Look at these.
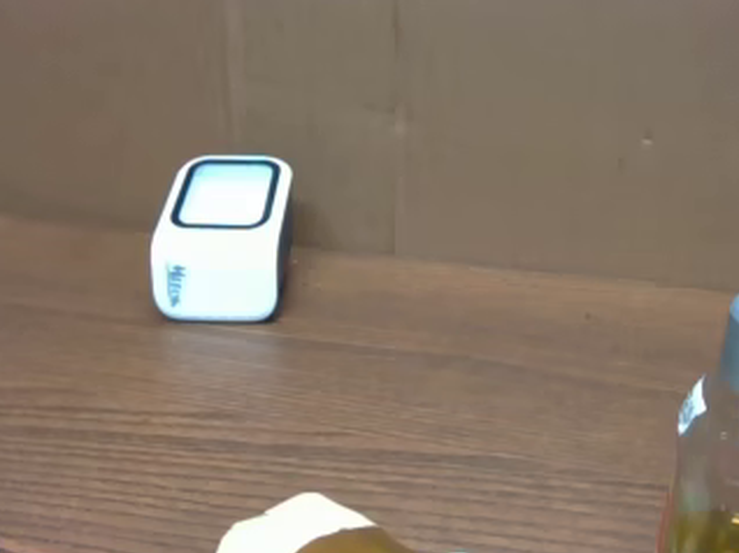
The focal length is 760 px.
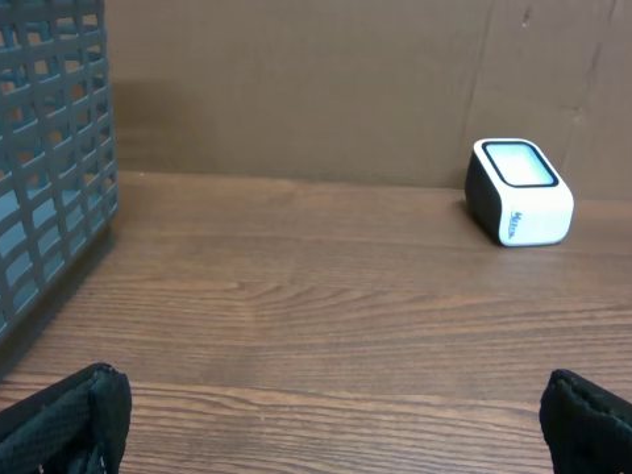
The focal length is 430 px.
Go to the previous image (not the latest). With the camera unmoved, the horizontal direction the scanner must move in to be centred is right.
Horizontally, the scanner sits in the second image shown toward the right.
